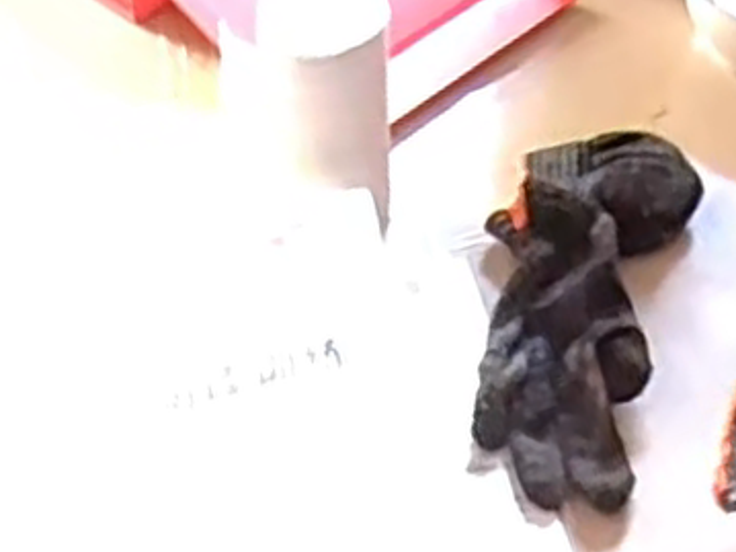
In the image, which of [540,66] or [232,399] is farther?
[540,66]

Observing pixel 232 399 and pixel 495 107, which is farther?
pixel 495 107

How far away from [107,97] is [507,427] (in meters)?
0.338

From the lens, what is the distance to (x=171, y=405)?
0.673 metres

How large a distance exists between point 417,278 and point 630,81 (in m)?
0.219

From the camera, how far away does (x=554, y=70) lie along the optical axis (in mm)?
826

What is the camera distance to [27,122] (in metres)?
0.813

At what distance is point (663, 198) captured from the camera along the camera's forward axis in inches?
28.13

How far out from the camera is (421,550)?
0.617m

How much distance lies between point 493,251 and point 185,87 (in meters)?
0.224

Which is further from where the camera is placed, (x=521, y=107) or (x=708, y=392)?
(x=521, y=107)

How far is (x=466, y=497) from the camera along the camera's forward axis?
628 millimetres

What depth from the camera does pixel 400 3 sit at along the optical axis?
84.5cm

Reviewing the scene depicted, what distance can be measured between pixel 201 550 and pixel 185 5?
34.2 centimetres

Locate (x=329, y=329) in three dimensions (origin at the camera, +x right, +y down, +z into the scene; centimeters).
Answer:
(-1.9, 2.7, 69.3)

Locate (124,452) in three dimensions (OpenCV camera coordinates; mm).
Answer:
(-114, 82, 652)

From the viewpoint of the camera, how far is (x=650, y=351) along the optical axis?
2.197 feet

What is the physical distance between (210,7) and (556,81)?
0.688ft

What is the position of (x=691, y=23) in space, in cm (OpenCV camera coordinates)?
(19.5, -15.1, 82.4)

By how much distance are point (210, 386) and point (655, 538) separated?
0.223 m

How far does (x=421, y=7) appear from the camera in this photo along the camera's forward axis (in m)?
0.854
